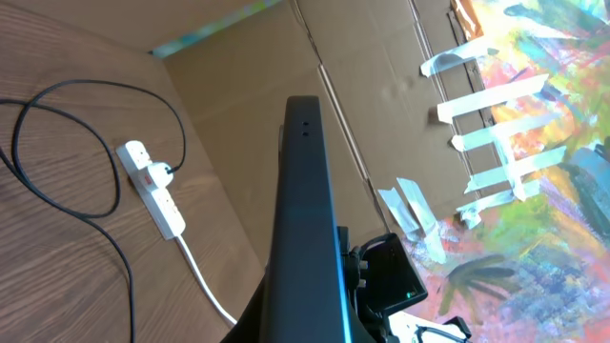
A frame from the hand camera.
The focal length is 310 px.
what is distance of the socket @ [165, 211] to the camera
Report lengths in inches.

24.2 inches

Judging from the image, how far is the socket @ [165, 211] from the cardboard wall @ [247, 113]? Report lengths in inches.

18.1 inches

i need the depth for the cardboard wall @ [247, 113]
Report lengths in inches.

38.6 inches

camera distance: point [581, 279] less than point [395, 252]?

no

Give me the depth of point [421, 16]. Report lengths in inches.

35.2 inches

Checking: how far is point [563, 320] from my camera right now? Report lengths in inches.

41.7 inches

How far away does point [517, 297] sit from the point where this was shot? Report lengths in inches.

41.5 inches

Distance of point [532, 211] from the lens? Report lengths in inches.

39.3 inches

